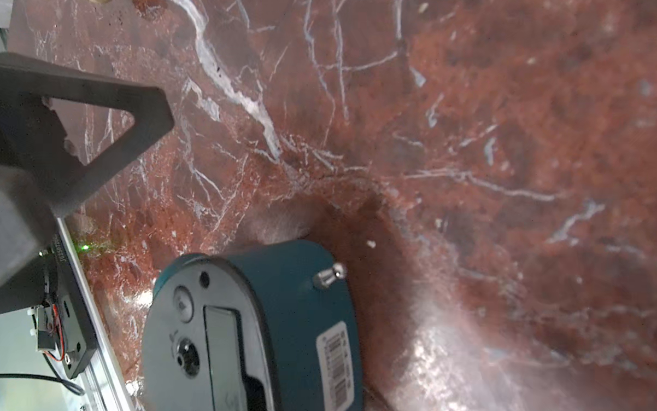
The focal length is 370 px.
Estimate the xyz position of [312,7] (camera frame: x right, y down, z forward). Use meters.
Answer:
(-0.008, -0.074, 0.153)

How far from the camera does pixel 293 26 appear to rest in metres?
0.159

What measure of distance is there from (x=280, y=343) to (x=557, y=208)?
0.283ft

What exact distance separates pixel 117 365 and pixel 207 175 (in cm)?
18.8

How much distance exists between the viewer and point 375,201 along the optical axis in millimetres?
143

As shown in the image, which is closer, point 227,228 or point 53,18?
point 227,228

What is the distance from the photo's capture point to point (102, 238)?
0.271 m

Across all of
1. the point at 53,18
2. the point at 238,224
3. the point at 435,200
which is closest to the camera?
the point at 435,200

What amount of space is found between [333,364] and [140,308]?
18.0cm

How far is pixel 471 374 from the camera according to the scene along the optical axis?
5.05 inches

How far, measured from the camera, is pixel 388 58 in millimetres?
138

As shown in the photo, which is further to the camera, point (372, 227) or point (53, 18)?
point (53, 18)

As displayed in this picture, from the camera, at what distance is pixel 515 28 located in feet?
0.385

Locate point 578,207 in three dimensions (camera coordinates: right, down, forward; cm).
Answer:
(6.6, 0.1, 11.2)

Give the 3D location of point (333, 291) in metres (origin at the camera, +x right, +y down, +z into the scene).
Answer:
(0.001, 0.030, 0.139)

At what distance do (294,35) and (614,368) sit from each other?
148 millimetres

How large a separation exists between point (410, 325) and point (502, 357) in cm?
2.9

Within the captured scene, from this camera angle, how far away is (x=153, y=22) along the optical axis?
214mm

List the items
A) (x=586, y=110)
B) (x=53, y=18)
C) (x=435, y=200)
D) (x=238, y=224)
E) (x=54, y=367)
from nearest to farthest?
1. (x=586, y=110)
2. (x=435, y=200)
3. (x=238, y=224)
4. (x=53, y=18)
5. (x=54, y=367)

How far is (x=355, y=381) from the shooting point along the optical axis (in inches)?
5.46

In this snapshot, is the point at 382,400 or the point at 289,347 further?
the point at 382,400

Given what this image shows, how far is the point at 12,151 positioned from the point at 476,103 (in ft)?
0.595

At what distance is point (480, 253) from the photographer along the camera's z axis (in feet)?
0.410
